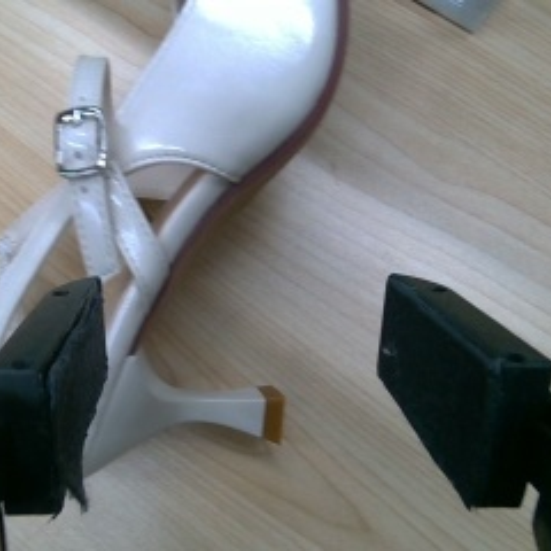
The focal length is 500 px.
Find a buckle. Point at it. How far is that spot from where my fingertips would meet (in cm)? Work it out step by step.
Where the fingertips would meet: at (243, 304), depth ≈ 11.2 cm
Buckle: at (81, 122), depth ≈ 12.0 cm
Forward = object depth - fingertip depth = 12.0 - 11.2 = 0.8 cm
Right of the fingertips ≈ -3.8 cm
Down from the fingertips ≈ -4.3 cm
Total distance = √(forward² + right² + down²) = √(0.8² + (-3.8)² + (-4.3)²) = 5.8 cm
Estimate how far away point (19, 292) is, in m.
0.14
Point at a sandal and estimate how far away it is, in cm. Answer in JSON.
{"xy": [216, 120], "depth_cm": 12.7}
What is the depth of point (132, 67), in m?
0.21
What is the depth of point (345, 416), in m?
0.17
